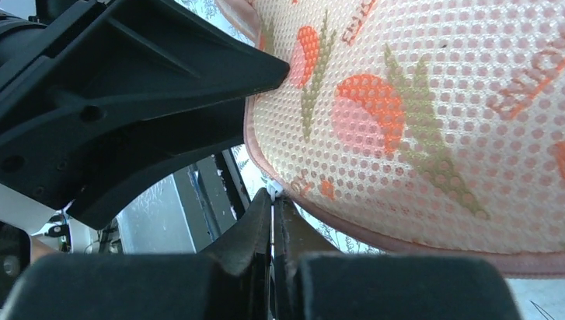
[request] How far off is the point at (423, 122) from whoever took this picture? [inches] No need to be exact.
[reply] Roughly 3 inches
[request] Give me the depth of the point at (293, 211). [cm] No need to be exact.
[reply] Roughly 11 centimetres
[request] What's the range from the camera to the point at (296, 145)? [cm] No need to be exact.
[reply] Roughly 12 centimetres
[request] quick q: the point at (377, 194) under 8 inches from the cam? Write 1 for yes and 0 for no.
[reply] 1
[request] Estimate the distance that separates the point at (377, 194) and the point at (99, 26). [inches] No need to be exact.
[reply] Roughly 5 inches
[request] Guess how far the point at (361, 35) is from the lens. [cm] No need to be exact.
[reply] Roughly 10 centimetres
